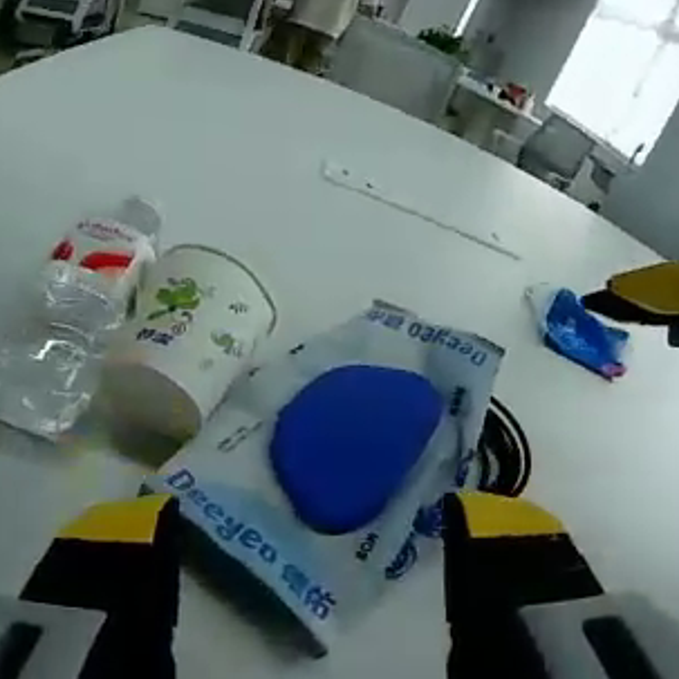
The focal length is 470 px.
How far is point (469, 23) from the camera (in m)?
5.544
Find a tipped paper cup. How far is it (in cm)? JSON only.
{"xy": [184, 330], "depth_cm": 20.4}
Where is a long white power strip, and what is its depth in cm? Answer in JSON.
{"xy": [415, 207], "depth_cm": 58.8}
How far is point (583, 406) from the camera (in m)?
0.382
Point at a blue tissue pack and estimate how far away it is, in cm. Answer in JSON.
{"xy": [577, 328], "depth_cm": 47.4}
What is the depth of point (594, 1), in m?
3.393
